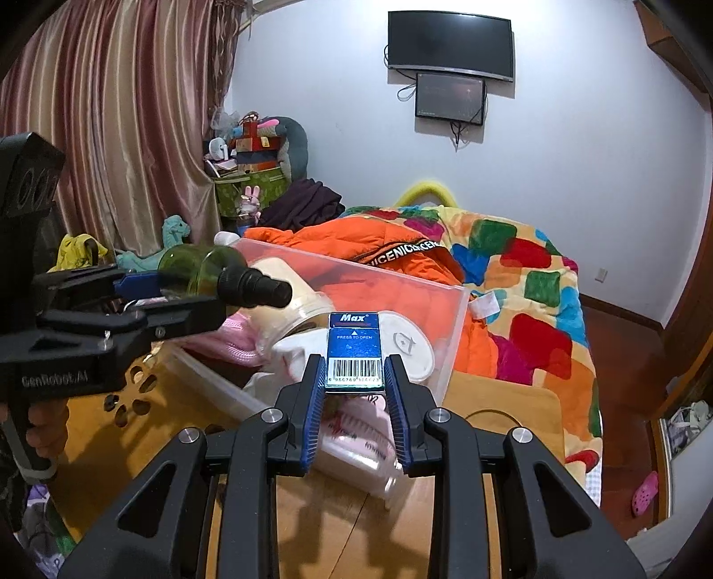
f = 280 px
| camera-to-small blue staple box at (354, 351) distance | 125 mm |
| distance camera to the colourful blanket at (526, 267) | 607 mm |
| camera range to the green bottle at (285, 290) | 124 mm |
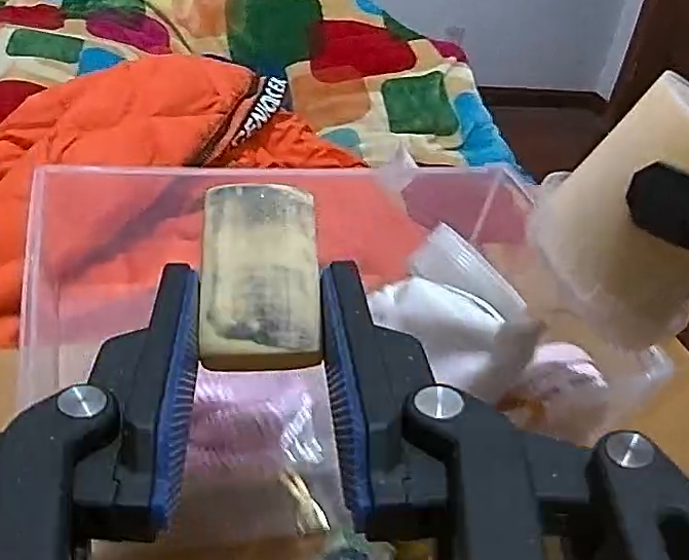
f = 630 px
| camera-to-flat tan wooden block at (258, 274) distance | 120 mm |
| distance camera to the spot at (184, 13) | 927 mm |
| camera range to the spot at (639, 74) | 2261 mm |
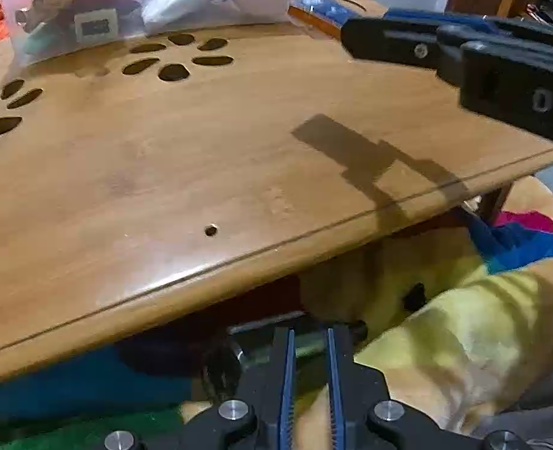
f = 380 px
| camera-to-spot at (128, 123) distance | 182 mm |
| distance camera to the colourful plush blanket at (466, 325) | 175 mm |
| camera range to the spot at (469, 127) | 222 mm |
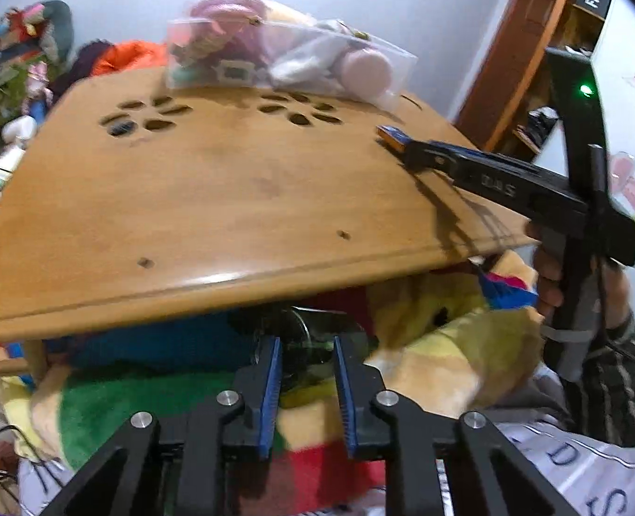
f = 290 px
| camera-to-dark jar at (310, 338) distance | 122 mm |
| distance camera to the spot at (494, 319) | 206 mm |
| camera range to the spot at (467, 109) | 2010 mm |
